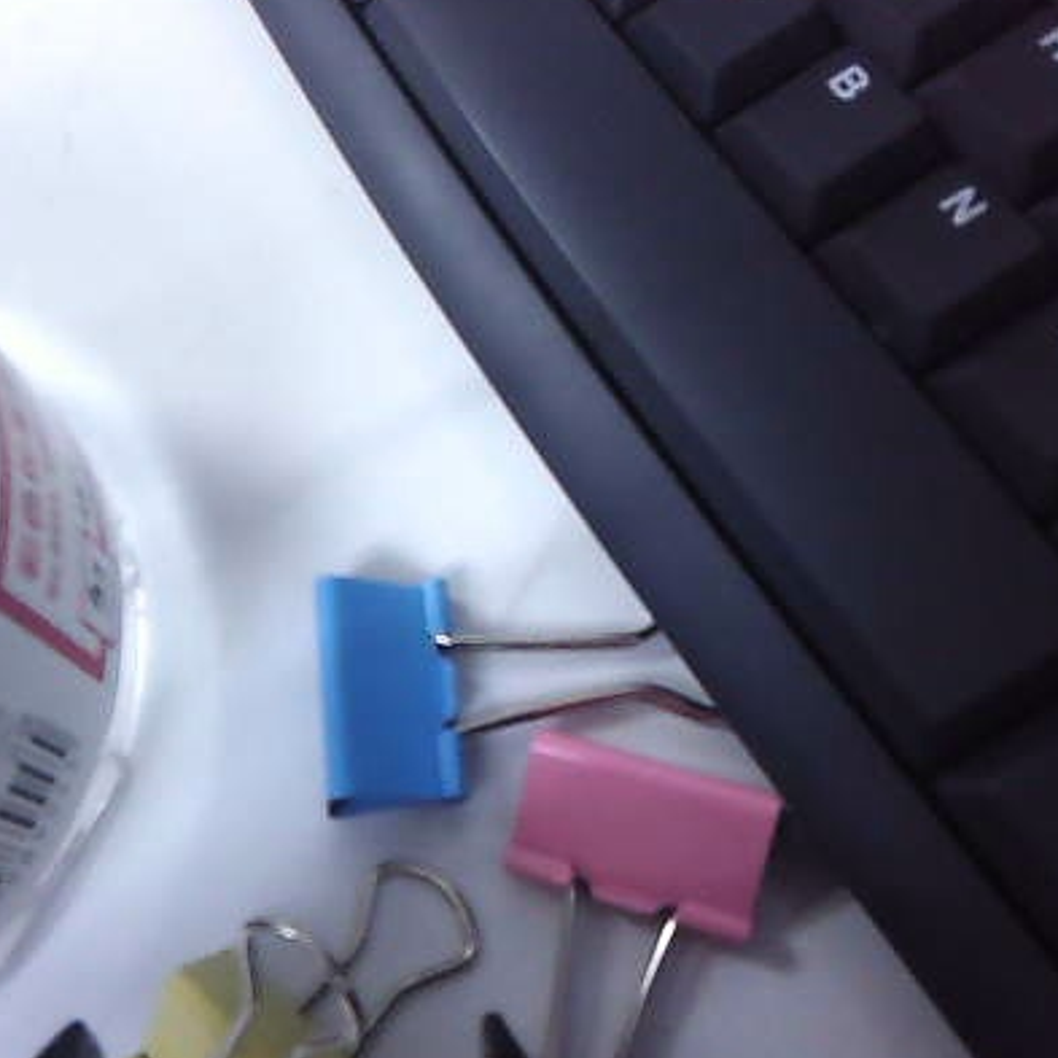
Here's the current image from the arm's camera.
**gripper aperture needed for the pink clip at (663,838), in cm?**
about 1.5 cm

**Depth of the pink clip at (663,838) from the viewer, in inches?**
about 4.9 in

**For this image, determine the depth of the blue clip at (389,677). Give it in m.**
about 0.135 m

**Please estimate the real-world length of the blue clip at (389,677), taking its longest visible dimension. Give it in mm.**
about 26 mm

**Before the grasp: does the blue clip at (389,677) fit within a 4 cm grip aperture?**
yes

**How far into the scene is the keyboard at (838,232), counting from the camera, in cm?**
about 13.1 cm

